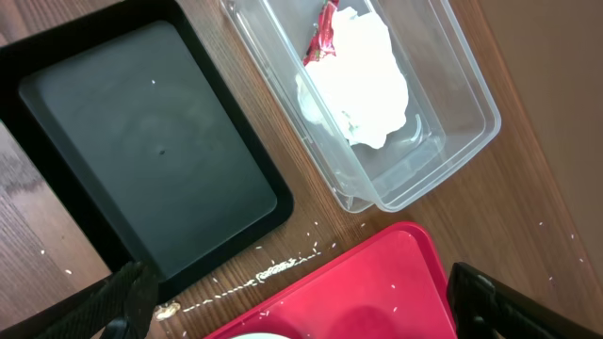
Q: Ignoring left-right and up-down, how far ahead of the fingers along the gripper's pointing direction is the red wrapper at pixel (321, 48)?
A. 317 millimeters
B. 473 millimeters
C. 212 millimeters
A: A
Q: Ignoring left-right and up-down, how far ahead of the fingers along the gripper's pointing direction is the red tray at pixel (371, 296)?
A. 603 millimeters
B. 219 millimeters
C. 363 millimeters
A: B
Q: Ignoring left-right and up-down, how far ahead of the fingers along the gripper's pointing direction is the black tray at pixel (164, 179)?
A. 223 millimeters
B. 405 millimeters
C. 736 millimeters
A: A
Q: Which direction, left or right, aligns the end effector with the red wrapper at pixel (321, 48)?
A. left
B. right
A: B
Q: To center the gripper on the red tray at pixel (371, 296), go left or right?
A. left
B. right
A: B
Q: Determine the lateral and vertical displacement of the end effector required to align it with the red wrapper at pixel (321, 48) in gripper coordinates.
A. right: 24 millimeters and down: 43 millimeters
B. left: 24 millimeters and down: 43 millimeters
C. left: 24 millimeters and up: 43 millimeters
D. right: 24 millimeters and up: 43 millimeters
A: D
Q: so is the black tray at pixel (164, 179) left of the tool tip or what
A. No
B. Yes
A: B
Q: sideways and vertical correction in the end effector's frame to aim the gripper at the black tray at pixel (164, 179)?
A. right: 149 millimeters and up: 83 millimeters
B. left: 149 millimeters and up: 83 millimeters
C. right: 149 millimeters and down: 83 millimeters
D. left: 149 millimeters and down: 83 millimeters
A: D
